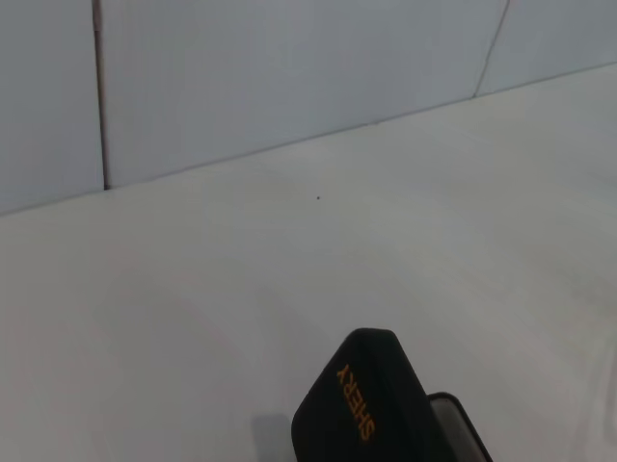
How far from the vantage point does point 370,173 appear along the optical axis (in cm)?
47.0

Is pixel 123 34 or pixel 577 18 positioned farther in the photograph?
pixel 577 18

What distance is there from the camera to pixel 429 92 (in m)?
0.567

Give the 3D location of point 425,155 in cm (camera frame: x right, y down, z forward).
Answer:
(10.7, -6.8, 50.8)

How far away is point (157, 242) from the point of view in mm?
362

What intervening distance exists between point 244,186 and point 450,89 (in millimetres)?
272

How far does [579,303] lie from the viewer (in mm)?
382

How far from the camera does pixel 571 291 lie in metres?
0.391

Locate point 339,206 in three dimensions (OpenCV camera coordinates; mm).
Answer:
(27, -20, 425)

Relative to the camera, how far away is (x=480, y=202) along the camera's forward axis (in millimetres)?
461

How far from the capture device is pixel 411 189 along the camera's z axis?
0.461m

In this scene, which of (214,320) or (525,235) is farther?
(525,235)

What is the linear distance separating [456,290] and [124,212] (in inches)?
8.56

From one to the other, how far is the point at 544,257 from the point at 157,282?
10.47 inches

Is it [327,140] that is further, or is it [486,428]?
[327,140]

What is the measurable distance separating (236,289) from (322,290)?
0.051m

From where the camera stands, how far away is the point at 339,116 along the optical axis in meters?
0.502
